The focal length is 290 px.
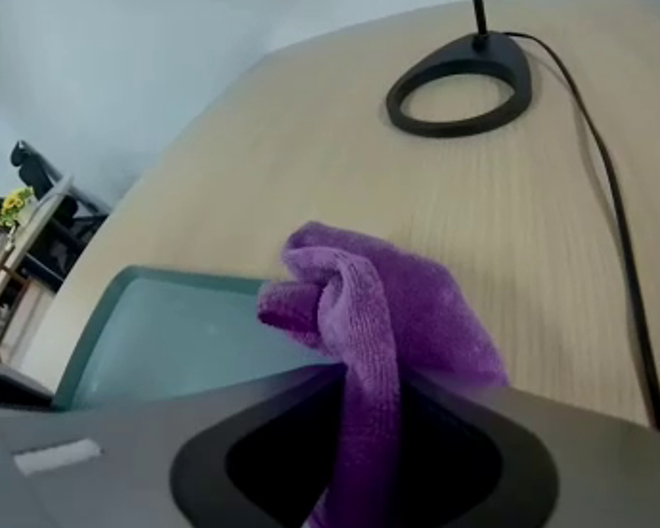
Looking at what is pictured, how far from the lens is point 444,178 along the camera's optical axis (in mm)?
180

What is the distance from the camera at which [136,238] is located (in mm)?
342

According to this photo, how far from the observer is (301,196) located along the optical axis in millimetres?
238

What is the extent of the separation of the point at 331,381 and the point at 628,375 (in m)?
0.127

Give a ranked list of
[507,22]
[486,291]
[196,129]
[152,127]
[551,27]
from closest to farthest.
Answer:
[486,291] < [551,27] < [507,22] < [196,129] < [152,127]

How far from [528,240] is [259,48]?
31.89 inches

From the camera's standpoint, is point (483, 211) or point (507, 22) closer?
point (483, 211)

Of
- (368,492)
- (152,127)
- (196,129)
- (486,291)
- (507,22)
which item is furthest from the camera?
(152,127)

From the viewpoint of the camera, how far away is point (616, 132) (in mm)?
134

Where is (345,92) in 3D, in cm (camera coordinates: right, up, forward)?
(1.4, 20.8, 31.5)

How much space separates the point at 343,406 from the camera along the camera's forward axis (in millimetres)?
98

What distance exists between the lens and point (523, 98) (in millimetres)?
181

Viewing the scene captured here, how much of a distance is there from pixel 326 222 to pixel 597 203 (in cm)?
17.9

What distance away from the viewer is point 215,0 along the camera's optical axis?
1.802 ft

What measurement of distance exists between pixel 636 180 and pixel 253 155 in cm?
35.3

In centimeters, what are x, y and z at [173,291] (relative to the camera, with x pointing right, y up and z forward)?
(-13.7, -2.6, 24.5)

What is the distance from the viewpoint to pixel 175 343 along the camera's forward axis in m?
0.210

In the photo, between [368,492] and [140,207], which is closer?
[368,492]

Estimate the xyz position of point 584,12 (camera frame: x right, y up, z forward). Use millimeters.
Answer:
(355, 355, 220)

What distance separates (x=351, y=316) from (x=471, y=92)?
248 mm

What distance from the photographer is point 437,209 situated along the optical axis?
0.560 feet

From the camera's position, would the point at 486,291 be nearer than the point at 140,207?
Yes

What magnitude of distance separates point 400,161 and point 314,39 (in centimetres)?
57.4
